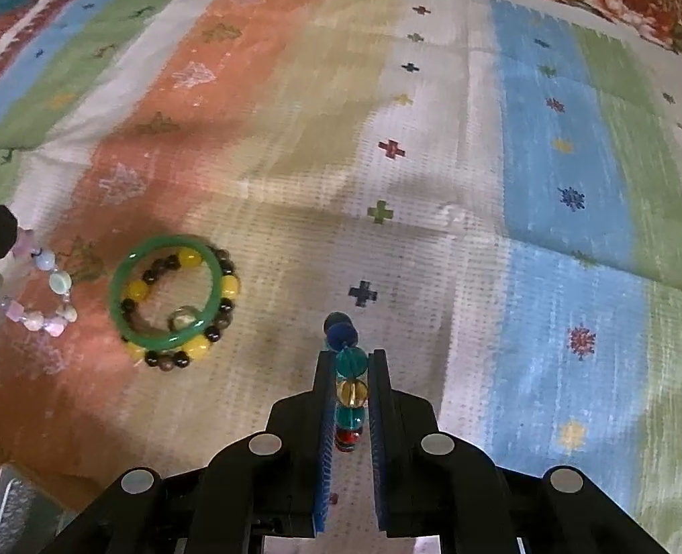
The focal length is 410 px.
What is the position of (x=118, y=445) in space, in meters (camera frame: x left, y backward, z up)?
(0.127, -0.196, -0.095)

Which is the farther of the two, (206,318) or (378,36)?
(378,36)

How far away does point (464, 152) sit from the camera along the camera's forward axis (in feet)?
0.94

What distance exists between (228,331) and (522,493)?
0.19m

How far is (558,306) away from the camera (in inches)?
9.20

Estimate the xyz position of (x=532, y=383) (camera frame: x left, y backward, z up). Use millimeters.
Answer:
(-110, -215, -62)

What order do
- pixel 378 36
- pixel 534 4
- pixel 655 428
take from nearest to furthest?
pixel 655 428 < pixel 378 36 < pixel 534 4

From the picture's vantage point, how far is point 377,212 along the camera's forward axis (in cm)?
26.0

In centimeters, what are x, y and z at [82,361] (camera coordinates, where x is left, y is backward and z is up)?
(15.9, -21.4, -5.2)

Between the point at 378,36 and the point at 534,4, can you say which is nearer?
the point at 378,36

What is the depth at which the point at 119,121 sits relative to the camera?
301 mm

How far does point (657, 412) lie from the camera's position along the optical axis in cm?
20.5

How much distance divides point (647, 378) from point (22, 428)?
0.40 m

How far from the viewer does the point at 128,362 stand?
0.714 ft

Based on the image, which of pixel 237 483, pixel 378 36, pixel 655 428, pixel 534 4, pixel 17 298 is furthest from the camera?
pixel 534 4

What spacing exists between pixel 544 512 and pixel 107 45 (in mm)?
519

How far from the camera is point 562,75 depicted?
349 mm

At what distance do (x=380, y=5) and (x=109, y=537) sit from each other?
1.598 feet

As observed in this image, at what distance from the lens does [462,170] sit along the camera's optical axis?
0.918 ft

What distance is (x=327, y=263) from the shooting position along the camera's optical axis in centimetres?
24.6

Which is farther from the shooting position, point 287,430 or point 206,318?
point 206,318

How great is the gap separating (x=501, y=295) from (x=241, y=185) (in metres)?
0.18

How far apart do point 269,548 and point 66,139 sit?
34.9 centimetres
